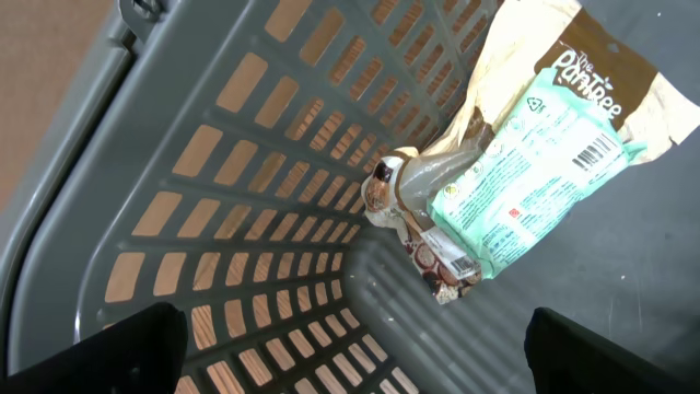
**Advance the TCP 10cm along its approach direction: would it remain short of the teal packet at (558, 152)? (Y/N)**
Y

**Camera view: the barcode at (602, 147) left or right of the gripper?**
Right

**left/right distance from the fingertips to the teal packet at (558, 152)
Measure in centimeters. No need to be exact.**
Right by 13cm

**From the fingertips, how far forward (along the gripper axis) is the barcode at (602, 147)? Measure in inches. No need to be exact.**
5in

